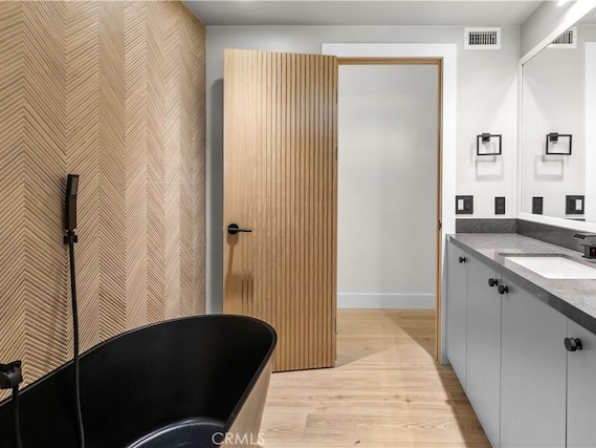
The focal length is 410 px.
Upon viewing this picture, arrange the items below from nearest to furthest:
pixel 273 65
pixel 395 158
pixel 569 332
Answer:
pixel 569 332 → pixel 273 65 → pixel 395 158

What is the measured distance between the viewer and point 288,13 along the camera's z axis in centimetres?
263

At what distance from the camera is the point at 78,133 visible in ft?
5.03

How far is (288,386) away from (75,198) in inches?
65.5

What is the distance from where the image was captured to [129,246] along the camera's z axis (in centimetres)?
188

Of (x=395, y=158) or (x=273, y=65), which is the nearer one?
(x=273, y=65)

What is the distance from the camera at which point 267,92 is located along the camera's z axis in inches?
103

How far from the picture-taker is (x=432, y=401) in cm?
226

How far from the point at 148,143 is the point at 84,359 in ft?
3.55

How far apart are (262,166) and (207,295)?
995mm

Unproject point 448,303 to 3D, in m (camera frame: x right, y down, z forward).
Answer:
(1.01, 0.53, 2.72)

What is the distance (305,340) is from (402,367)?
0.67 metres

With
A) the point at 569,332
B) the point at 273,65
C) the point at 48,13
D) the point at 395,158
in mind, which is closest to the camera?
the point at 569,332

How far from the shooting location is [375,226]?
13.3 feet

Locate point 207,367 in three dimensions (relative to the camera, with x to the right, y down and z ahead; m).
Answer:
(-0.37, 0.60, 1.72)

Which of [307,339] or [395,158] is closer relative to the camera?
[307,339]

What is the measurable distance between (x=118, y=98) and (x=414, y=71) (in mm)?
2986

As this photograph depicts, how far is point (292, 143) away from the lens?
2.65 m

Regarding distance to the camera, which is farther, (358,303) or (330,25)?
(358,303)

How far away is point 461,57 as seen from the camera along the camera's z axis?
9.00 feet

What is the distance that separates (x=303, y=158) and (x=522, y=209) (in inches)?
59.1

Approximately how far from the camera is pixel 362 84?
3980 millimetres

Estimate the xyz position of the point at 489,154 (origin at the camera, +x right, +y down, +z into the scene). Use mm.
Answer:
(1300, -469, 2751)
